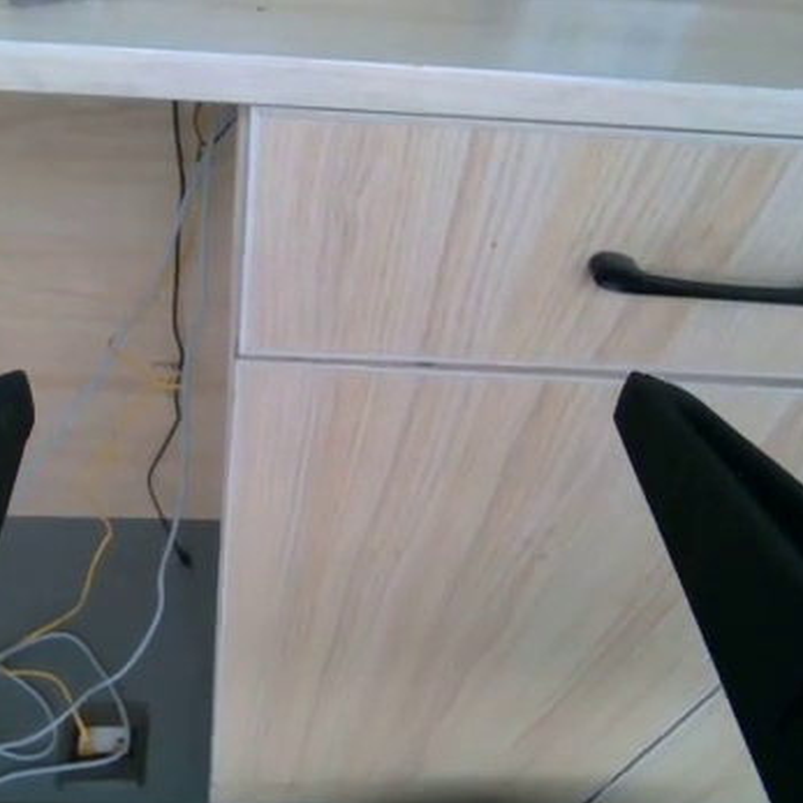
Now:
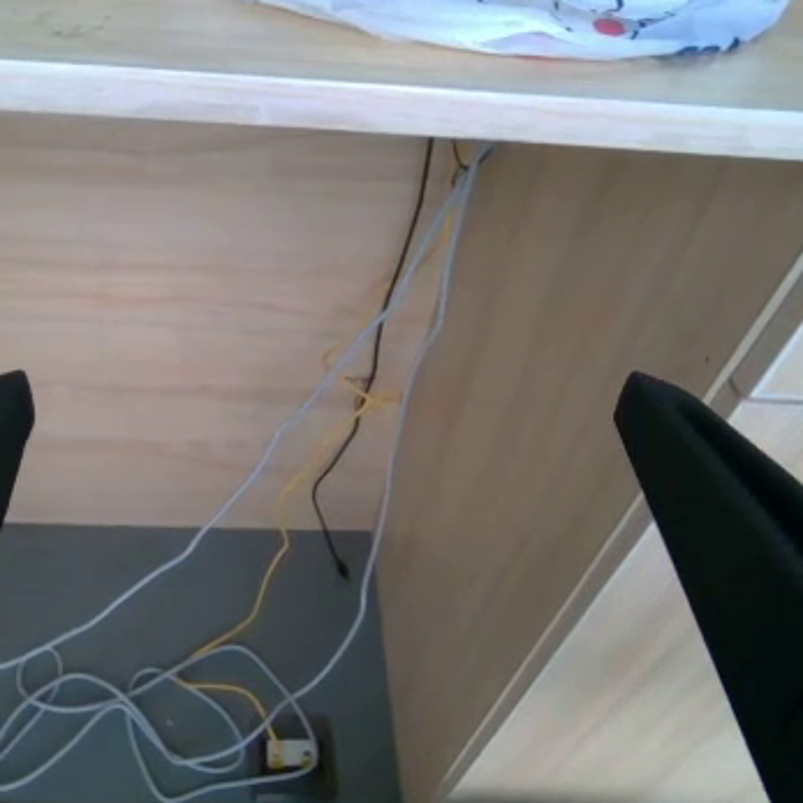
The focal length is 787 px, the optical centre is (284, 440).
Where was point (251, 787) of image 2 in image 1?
[57, 774]
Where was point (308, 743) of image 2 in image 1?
[122, 730]
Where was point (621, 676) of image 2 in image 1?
[309, 655]
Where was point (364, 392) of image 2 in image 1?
[176, 377]
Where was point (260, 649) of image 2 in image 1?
[86, 636]
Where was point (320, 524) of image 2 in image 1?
[155, 511]
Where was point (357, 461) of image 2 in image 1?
[187, 449]
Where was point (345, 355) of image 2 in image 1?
[143, 339]
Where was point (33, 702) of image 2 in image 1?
out of view
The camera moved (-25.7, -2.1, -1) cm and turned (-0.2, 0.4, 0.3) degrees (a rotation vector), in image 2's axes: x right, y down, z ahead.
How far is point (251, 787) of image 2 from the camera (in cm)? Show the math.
Same point in image 1: (57, 774)
Lens distortion: small
With the camera's turn undone = (57, 774) rotated by (0.2, -0.4, -0.3) degrees = (53, 773)
Parallax in x = 53 − 251 = -198 px
Pixels from centre = 53 − 284 = -231 px
Depth = (focal length × move right − pixels from centre × move ahead) / parallax = (787 × (-25.7) − (-231) × (-1)) / (-198) = (-20225.9 − 231) / (-198) = -20456.9 / (-198) = 103.3 cm
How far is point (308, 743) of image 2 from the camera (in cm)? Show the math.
Same point in image 1: (122, 730)
Lens distortion: small
With the camera's turn undone = (122, 730) rotated by (0.2, -0.4, -0.3) degrees = (118, 728)
Parallax in x = 118 − 308 = -190 px
Pixels from centre = 118 − 284 = -166 px
Depth = (focal length × move right − pixels from centre × move ahead) / parallax = (787 × (-25.7) − (-166) × (-1)) / (-190) = (-20225.9 − 166) / (-190) = -20391.9 / (-190) = 107.3 cm
